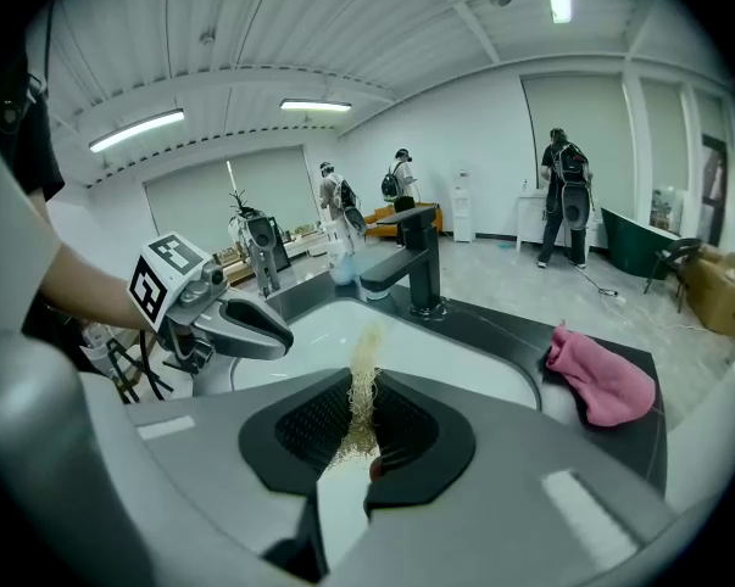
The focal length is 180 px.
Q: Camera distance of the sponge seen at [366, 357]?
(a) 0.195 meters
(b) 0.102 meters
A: b
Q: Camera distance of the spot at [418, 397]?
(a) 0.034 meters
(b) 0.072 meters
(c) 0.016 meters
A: b
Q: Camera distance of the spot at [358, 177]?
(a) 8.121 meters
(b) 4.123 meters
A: b
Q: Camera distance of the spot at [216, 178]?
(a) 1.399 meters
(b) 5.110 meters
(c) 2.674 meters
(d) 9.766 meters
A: c
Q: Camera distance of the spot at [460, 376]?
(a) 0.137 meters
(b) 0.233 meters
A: b
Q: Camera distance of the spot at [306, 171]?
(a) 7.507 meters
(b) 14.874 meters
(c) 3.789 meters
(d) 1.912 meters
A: c
